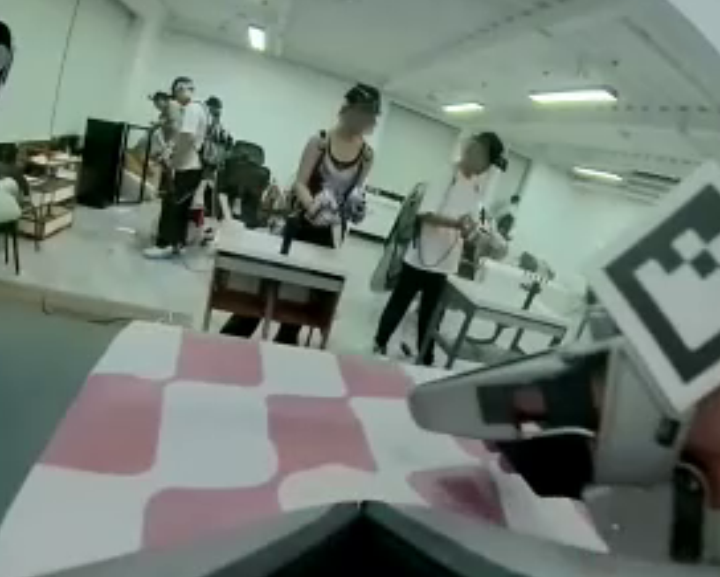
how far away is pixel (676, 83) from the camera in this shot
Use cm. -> 275.6
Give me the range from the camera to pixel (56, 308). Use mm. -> 1775
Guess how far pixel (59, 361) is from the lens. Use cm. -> 129.9
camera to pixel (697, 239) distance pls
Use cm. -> 11.3
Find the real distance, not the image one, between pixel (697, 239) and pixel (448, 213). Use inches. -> 90.3
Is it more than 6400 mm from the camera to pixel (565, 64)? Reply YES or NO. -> NO
